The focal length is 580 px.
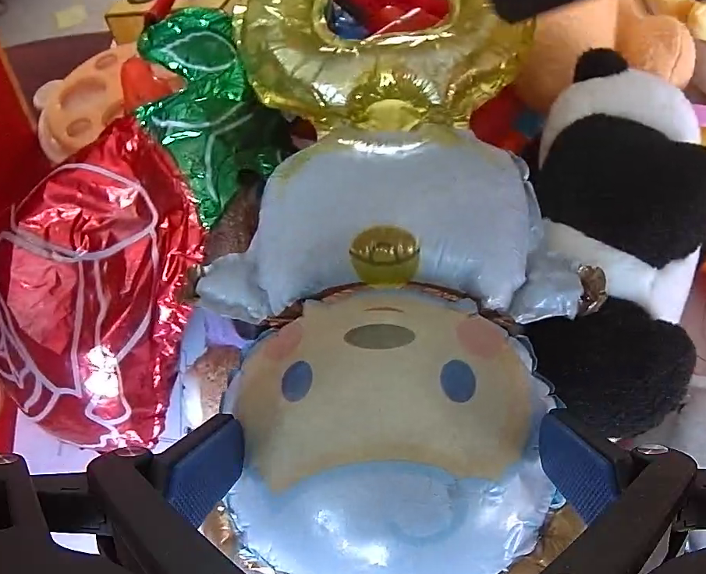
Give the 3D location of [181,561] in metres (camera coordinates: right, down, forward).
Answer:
(-0.023, 0.036, 0.067)

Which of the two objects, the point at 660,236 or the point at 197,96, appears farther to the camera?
the point at 197,96

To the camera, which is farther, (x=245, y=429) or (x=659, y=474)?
(x=245, y=429)

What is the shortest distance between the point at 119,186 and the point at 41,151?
12.1 cm

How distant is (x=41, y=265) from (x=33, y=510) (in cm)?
14.5

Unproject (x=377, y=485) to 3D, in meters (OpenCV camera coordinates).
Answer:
(0.004, 0.039, 0.110)

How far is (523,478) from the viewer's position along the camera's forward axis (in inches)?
4.46

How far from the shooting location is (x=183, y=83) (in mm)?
205

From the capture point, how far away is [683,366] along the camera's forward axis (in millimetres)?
151

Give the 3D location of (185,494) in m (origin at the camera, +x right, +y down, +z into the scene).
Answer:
(-0.032, 0.039, 0.102)

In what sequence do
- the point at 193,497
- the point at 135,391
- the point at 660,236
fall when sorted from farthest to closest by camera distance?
1. the point at 135,391
2. the point at 660,236
3. the point at 193,497

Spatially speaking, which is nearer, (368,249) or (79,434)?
(368,249)

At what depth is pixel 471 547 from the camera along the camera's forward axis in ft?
0.36

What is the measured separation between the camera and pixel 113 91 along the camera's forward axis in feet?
0.90

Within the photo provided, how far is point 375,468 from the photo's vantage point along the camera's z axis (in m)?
0.11

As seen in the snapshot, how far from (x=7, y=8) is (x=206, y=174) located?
1.51m

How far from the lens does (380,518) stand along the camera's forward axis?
110mm

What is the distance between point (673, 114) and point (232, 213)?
0.531 ft

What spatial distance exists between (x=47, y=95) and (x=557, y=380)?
30.2 cm

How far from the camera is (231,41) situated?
20.9cm

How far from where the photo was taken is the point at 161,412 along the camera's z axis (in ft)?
0.68

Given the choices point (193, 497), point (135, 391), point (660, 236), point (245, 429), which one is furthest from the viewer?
point (135, 391)

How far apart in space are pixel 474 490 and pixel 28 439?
215 millimetres
